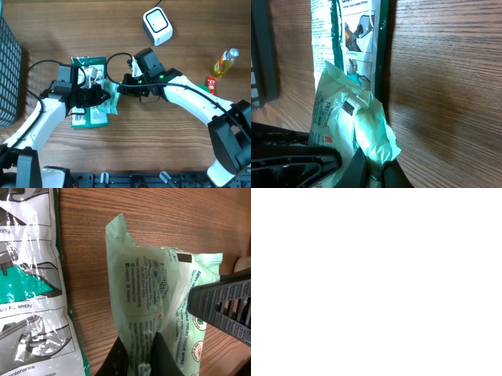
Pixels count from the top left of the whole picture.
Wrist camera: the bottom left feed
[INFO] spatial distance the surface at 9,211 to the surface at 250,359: 24 in.
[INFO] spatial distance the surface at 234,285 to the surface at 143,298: 2 in.
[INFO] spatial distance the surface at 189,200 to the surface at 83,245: 6 in.
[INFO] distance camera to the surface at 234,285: 4 in.
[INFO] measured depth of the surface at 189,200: 9 in.
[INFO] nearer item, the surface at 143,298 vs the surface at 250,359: The surface at 143,298.
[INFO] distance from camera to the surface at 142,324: 3 in.
